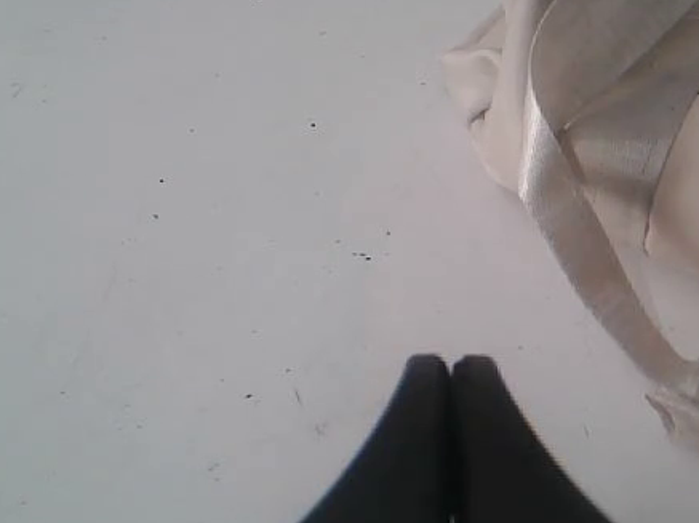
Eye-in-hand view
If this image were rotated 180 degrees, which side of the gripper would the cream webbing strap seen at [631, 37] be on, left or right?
left
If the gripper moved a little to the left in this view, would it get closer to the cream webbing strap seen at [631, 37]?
no
